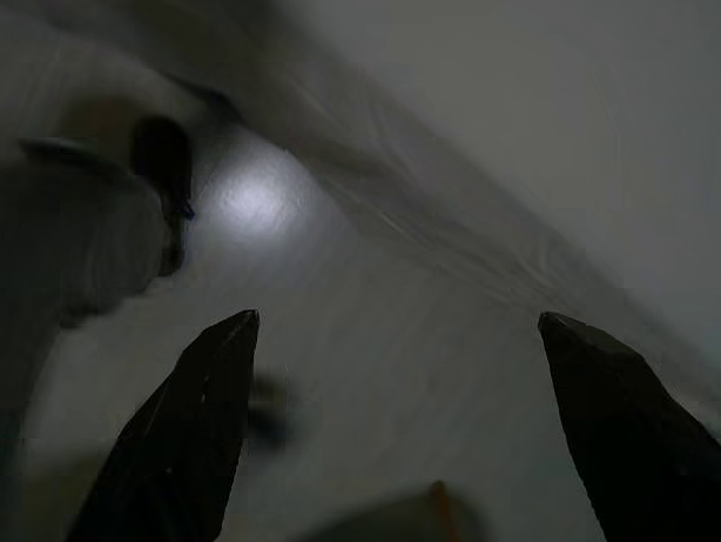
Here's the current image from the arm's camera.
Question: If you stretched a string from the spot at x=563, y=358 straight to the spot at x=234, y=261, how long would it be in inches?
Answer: Roughly 22.4 in.

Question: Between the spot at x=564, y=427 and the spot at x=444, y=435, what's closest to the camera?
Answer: The spot at x=564, y=427 is in front.

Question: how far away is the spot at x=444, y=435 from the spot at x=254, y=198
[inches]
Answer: That's roughly 22.7 in.

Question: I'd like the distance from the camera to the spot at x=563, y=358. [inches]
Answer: 3.9 in from the camera.

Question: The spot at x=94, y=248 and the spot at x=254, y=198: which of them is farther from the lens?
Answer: Probably the spot at x=254, y=198.

